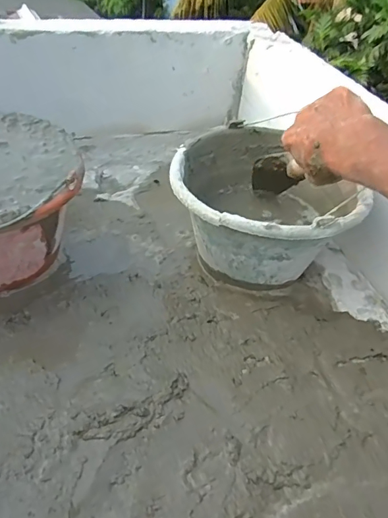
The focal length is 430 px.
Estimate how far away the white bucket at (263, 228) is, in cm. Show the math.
Edge pixels: (173, 193), (372, 193)
True size ≈ 28.5 cm
Size in the image = 372 − 173 = 199 px
Depth = focal length × true size ÷ size in the image = 430 × 28.5 ÷ 199 = 61.6 cm
